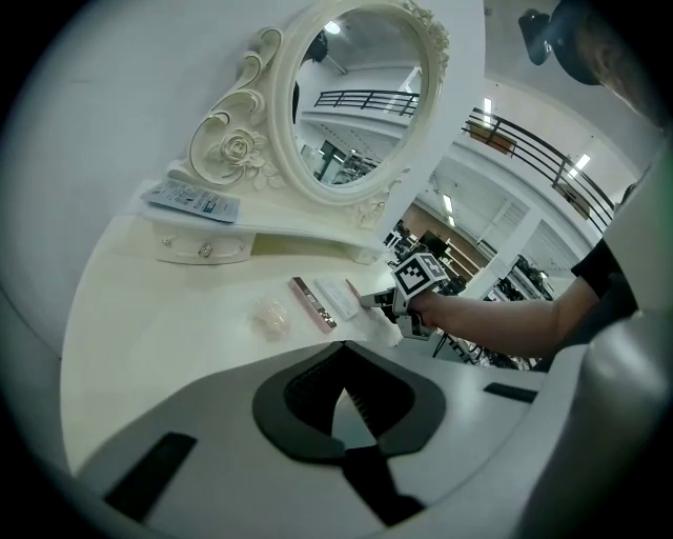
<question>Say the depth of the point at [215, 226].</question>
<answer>19.4 centimeters</answer>
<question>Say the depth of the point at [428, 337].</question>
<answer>27.0 centimeters</answer>
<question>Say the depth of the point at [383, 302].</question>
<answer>33.4 centimeters</answer>
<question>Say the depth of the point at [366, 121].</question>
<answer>318.6 centimeters</answer>
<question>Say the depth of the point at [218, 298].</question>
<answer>20.7 centimeters</answer>
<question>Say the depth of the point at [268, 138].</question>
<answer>25.2 centimeters</answer>
